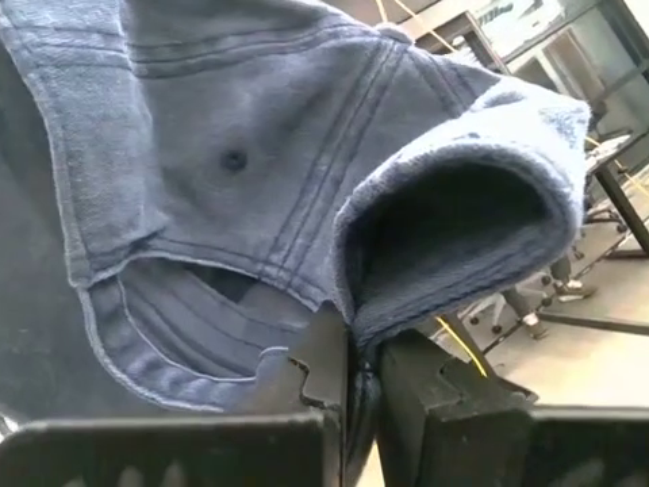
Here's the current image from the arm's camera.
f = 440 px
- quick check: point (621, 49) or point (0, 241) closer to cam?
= point (0, 241)
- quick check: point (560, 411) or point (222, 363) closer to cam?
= point (560, 411)
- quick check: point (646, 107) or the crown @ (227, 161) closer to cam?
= crown @ (227, 161)
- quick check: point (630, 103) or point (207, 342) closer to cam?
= point (207, 342)
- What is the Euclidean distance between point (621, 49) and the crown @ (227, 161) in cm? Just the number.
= 433.4
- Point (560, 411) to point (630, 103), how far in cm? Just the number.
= 430.7
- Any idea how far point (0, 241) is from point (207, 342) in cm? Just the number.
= 7.9
